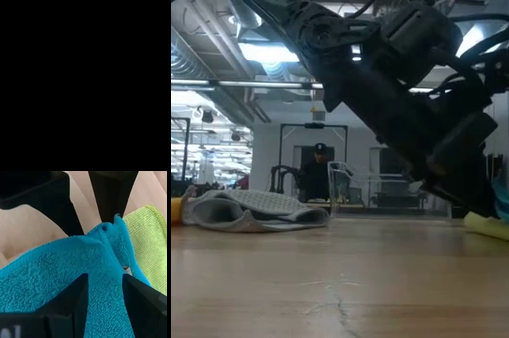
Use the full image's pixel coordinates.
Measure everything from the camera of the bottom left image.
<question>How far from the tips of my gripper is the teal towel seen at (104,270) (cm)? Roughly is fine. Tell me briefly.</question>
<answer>The distance from the fingertips to the teal towel seen at (104,270) is 2 centimetres.</answer>
